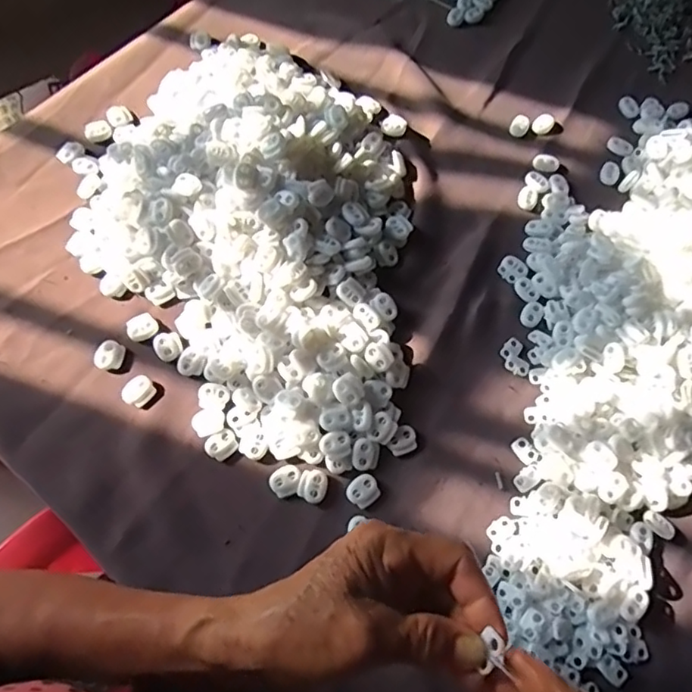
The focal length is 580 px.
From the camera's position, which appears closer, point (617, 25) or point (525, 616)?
point (525, 616)

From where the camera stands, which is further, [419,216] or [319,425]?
[419,216]

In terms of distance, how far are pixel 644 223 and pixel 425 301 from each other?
0.641 ft

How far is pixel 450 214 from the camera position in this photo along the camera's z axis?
0.490 m

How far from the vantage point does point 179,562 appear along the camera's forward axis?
15.19 inches

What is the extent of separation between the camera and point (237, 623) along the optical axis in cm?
25.8

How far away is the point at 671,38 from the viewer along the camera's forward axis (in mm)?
578

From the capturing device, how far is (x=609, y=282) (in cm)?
44.2

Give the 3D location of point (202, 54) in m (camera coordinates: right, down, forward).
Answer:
(-0.134, -0.272, 0.539)

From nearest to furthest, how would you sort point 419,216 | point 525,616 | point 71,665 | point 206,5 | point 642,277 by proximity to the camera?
point 71,665, point 525,616, point 642,277, point 419,216, point 206,5

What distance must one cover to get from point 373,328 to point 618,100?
34.2 cm

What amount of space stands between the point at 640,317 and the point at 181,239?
35.3cm

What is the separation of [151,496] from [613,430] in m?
0.326

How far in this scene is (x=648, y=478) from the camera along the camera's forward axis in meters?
0.404

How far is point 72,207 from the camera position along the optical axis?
47.8cm

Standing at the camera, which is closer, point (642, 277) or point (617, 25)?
point (642, 277)

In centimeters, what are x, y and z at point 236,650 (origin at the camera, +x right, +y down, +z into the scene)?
(-4.8, 13.4, 25.3)

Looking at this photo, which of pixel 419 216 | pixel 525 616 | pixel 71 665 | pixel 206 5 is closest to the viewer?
pixel 71 665

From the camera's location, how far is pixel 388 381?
422 mm

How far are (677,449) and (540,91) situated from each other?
350 mm

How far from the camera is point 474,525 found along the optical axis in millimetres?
397

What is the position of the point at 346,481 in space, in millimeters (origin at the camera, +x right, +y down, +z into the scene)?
(0, 95, 401)
